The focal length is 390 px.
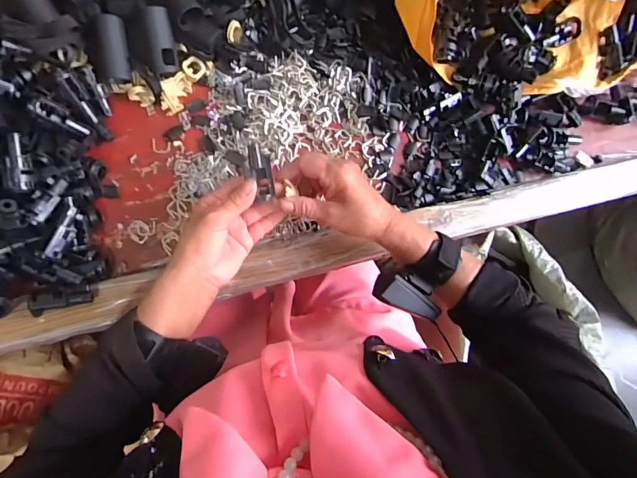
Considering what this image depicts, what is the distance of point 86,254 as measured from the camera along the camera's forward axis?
1.319 feet

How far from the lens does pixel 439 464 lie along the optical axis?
0.703ft

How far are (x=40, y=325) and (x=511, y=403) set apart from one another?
0.429 meters

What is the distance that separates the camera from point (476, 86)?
0.479 meters

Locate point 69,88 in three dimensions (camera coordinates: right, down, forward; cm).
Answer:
(-25.0, -15.2, 39.3)

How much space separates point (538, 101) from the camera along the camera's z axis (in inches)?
20.39

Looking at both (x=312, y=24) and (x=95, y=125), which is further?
(x=312, y=24)

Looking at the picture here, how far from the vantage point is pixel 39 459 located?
0.965ft

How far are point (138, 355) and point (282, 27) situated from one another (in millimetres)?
371

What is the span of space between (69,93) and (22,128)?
58mm

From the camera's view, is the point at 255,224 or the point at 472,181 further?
the point at 472,181

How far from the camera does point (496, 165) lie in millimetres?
504

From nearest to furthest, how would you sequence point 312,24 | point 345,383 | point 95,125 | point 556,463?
point 556,463 → point 345,383 → point 95,125 → point 312,24

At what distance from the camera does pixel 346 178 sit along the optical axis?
1.181 ft

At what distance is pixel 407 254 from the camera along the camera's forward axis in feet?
1.247

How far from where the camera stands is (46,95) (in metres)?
0.394

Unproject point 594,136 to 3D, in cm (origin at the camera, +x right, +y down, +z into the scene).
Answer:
(37.6, -13.9, 53.3)

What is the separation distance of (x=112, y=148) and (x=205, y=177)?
108mm

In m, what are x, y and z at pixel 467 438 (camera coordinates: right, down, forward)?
(0.086, 0.115, 0.226)

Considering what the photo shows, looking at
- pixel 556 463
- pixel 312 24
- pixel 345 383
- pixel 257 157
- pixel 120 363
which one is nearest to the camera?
pixel 556 463

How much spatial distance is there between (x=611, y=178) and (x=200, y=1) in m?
1.308

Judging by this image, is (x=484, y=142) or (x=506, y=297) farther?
(x=484, y=142)

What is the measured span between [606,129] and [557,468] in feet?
1.662
